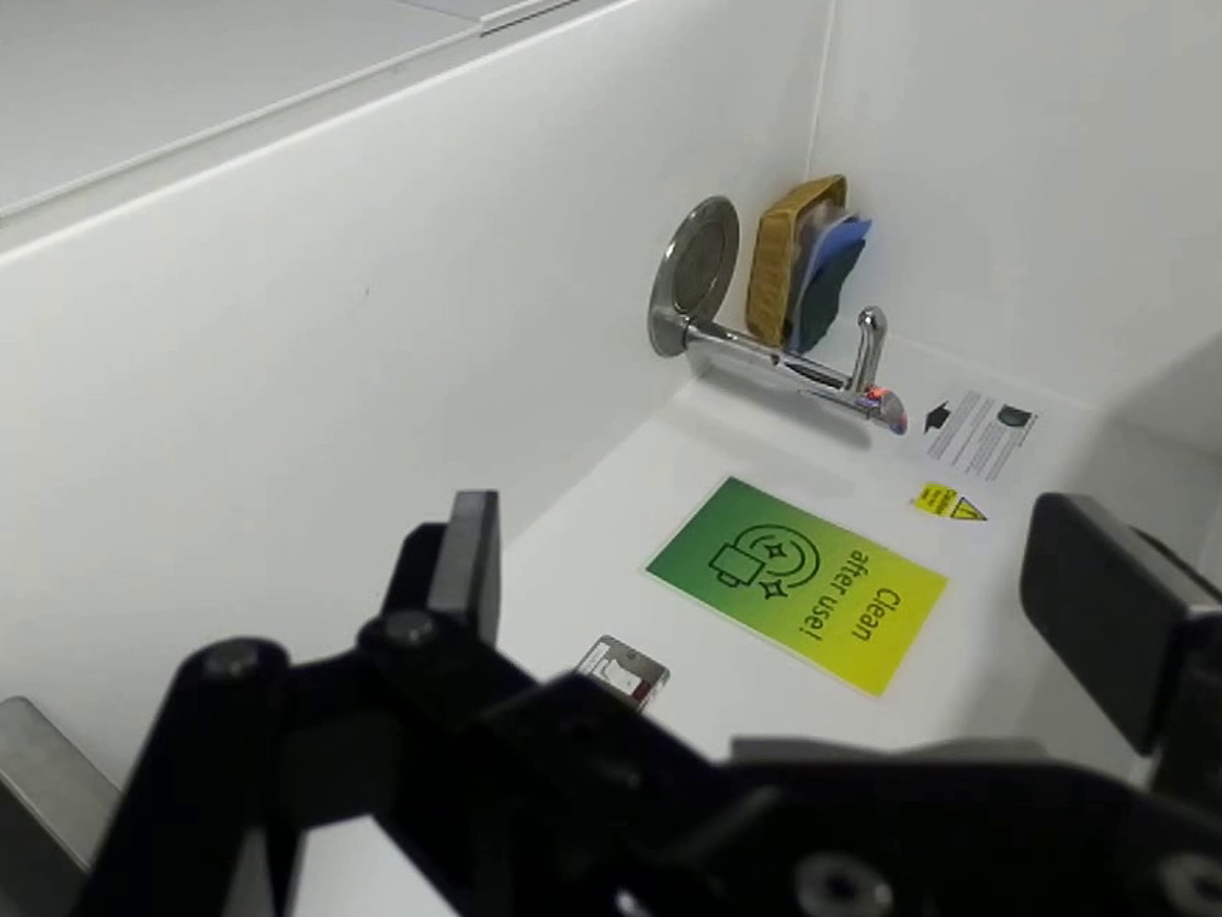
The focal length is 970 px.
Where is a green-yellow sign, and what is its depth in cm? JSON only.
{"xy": [761, 561], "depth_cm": 114.4}
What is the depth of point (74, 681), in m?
0.69
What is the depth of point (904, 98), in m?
1.31
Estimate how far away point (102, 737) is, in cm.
73.8
